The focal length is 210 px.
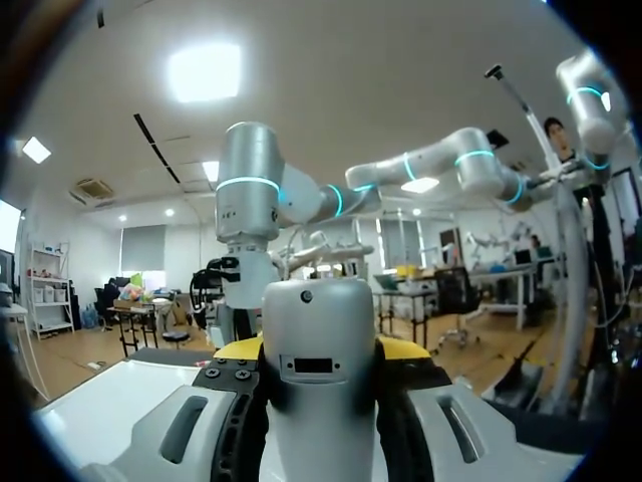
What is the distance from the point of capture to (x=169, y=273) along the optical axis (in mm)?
3815

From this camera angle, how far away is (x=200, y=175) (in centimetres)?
280.1

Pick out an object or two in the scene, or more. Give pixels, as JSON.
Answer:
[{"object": "probe", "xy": [521, 98]}]

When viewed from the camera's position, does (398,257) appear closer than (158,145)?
No

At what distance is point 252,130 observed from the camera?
272 mm

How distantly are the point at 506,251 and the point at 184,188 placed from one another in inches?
221.73

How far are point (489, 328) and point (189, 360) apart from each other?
3142 mm

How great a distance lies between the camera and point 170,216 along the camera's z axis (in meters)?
3.77

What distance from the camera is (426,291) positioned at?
6.125 feet

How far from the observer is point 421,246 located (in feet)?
16.62

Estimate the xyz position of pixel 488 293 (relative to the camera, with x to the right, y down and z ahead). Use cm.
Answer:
(284.9, 79.5, 288.6)

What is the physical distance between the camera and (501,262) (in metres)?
2.64

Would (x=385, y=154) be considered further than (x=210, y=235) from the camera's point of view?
No

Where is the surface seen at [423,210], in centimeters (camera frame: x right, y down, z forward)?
(248.6, -96.9, 495.1)

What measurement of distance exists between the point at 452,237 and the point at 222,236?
5351mm

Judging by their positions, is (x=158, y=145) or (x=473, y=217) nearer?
(x=158, y=145)

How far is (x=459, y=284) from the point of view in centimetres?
204.9

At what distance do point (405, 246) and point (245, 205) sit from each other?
497.9cm
